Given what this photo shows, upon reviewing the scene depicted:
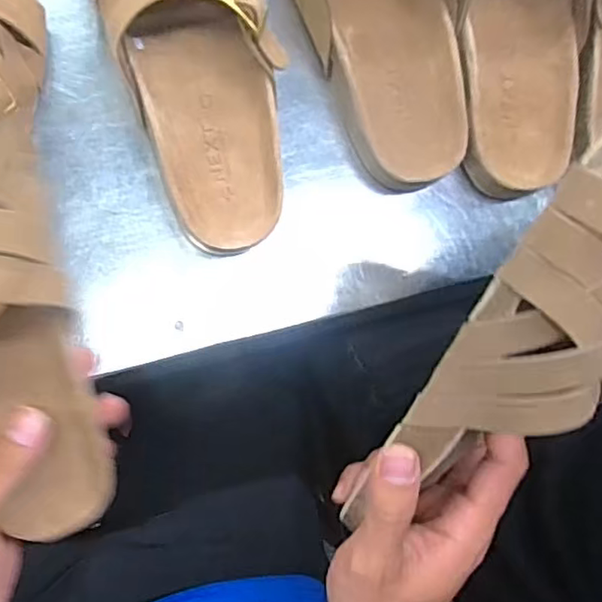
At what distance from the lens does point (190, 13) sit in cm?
37.1

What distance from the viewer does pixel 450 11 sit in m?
0.404

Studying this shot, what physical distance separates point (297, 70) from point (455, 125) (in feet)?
0.340

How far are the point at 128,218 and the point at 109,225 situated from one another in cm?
1.3

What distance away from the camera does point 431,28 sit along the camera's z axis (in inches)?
16.21

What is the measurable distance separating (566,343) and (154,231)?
0.742 feet

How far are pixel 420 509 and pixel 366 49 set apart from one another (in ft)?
0.923

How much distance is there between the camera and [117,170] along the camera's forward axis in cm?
35.8

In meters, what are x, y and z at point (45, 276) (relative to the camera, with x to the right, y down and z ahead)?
(-0.097, -0.009, 0.212)

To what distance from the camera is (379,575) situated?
11.60 inches

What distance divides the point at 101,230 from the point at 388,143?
186mm

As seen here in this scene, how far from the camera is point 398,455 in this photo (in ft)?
0.953

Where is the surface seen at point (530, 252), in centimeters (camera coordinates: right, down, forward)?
(8.7, -1.7, 25.9)

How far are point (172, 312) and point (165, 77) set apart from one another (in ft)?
0.456

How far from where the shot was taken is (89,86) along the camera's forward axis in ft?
1.191

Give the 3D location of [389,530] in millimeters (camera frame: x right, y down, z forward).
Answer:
(41, 114, 292)

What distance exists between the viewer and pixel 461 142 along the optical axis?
0.403 m

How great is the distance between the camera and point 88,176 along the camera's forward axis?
351 mm
